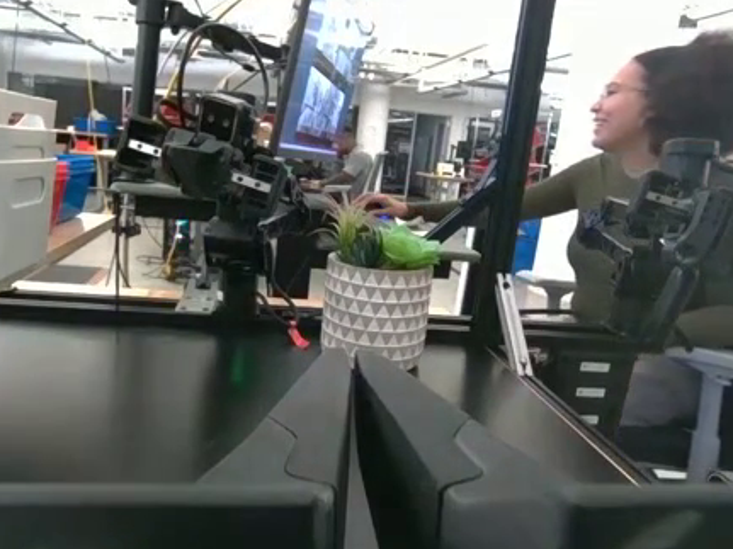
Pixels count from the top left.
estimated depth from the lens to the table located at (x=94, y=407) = 407mm
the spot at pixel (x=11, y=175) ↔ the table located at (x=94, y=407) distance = 183mm
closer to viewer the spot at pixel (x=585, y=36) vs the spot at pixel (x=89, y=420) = The spot at pixel (x=89, y=420)
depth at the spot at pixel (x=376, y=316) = 620mm
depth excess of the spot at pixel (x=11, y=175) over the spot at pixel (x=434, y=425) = 273mm
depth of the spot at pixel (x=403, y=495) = 72mm
